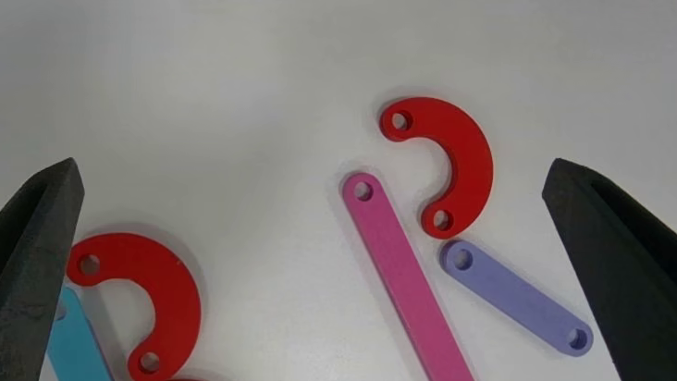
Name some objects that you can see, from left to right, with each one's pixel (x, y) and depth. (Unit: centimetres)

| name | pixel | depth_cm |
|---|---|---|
| red curved plastic piece | [467, 149] | 28.3 |
| purple plastic strip | [476, 270] | 28.3 |

